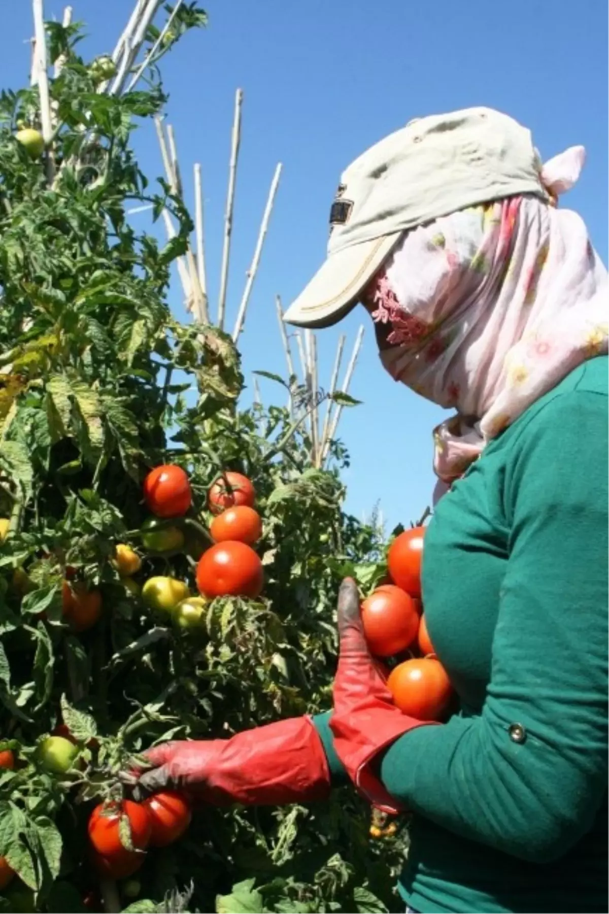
Q: Ignore everything else; how wide is the red tomato located at (390,620) (m)?
A: In reality, the red tomato located at (390,620) is 0.08 m wide.
Q: the red rubber glove located at (362,706), width
(Unit: m)
A: The physical width of the red rubber glove located at (362,706) comes out to 0.10 m.
